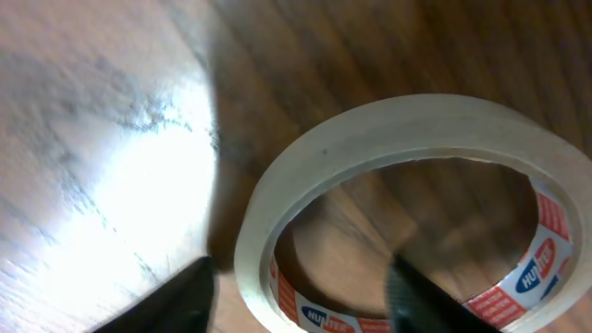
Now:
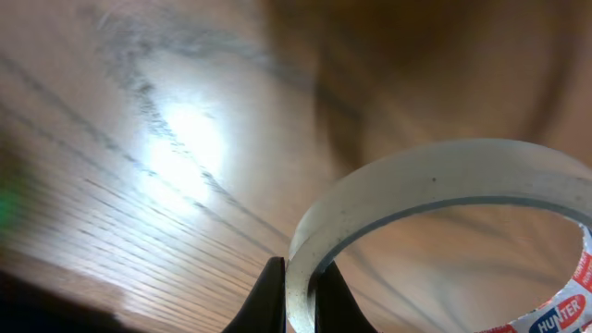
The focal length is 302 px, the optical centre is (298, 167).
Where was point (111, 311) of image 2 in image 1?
out of view
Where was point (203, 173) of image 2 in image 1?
[142, 266]
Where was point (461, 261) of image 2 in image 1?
out of view
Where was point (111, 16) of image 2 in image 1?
[16, 53]
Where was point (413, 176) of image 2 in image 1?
moved
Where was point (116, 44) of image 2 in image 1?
[23, 93]
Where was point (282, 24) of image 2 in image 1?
[279, 114]
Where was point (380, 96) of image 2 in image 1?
[403, 228]
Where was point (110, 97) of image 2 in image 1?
[15, 157]
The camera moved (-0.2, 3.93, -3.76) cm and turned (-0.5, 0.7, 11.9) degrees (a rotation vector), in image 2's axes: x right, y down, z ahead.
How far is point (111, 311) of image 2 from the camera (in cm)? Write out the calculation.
Same point in image 1: out of view, so can't triangulate
Depth by eye ≈ 18.5 cm
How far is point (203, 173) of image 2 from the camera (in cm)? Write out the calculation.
Same point in image 1: (142, 266)
Lens distortion: small
Without the rotation = (142, 266) rotated by (0.5, -0.7, -11.9) degrees = (161, 294)
Disparity in y = 294 − 173 = 121 px
Pixels from centre = 294 − 167 = 127 px
Depth = (focal length × move down − pixels from centre × move ahead) ÷ disparity = (302 × 3.93 − 127 × (-3.76)) ÷ 121 = (1186.86 − (-477.52)) ÷ 121 = 1664.38 ÷ 121 = 13.8 cm
